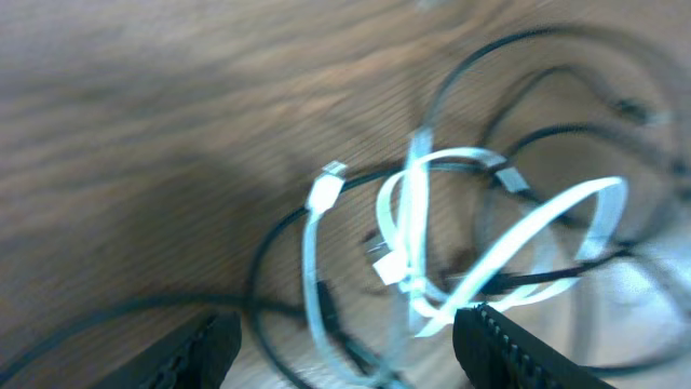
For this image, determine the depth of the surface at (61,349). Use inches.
5.6 in

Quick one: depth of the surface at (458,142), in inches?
9.4 in

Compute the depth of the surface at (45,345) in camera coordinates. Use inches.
5.6 in

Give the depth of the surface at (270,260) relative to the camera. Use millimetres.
179 mm

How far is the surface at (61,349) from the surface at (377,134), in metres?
0.188 m

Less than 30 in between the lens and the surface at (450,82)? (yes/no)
Yes

